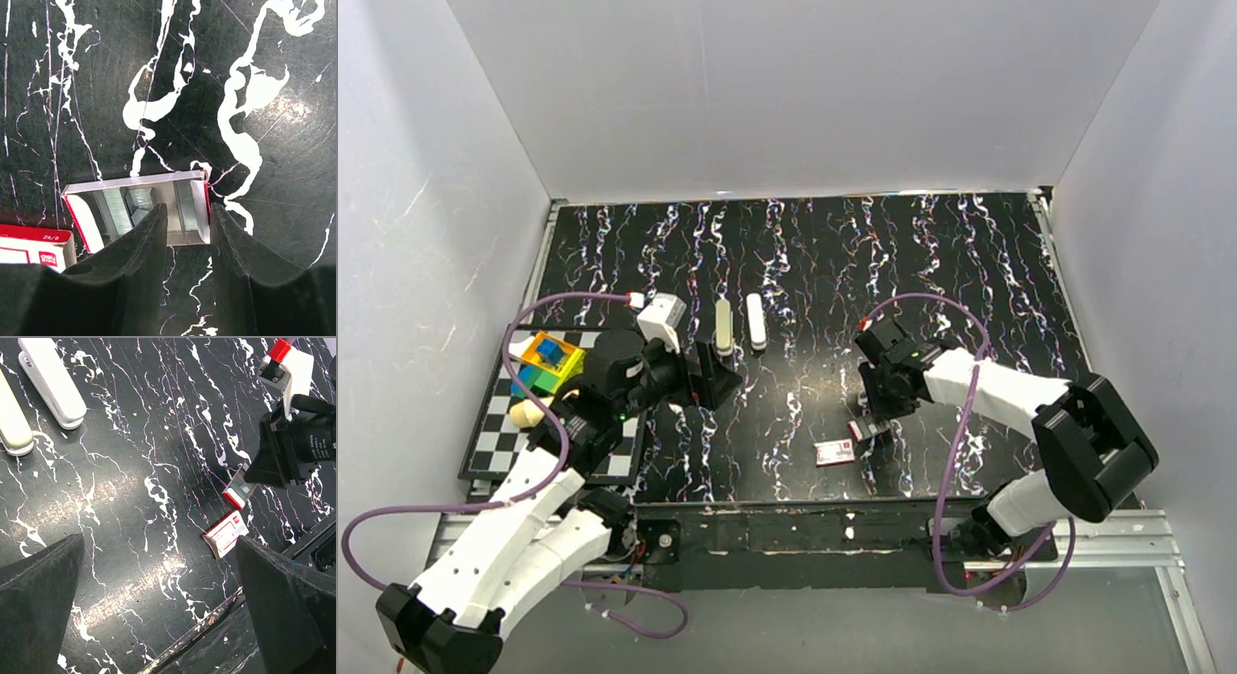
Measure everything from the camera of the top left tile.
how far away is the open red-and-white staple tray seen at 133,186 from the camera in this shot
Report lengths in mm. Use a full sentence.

Seen from the camera, the open red-and-white staple tray seen at 133,186 lies at a depth of 152 millimetres.

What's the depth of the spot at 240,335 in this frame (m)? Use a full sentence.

The spot at 240,335 appears at a camera distance of 0.06 metres.

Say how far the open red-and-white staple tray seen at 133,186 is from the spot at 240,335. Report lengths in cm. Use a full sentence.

distance from the open red-and-white staple tray seen at 133,186 to the spot at 240,335 is roughly 10 centimetres

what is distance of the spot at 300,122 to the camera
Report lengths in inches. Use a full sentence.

The spot at 300,122 lies at roughly 5 inches from the camera.

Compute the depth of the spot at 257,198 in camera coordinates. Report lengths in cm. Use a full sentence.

The estimated depth of the spot at 257,198 from the camera is 15 centimetres.

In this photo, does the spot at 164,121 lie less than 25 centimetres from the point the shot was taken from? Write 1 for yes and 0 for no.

1

